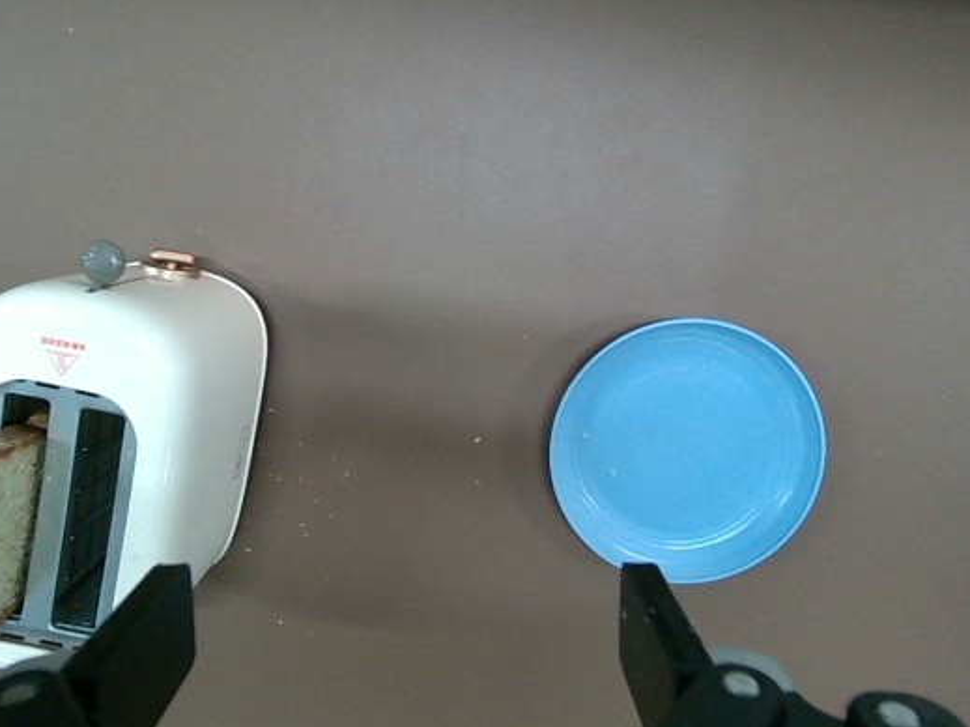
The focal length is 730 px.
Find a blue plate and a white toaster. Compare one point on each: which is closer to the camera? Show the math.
Blue plate: pixel (690, 449), depth ≈ 53.9 cm
White toaster: pixel (167, 389), depth ≈ 38.2 cm
Compare the depths: 38.2 < 53.9
Answer: white toaster
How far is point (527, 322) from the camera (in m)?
0.54
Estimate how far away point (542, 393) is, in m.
0.54
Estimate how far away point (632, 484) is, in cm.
54.2
